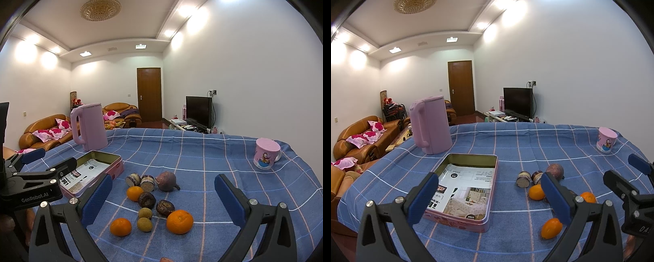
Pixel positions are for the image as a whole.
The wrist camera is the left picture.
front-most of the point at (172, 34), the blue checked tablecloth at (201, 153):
The blue checked tablecloth at (201, 153)
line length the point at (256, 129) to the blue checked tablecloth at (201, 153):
0.964 metres
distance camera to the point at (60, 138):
1.864 metres
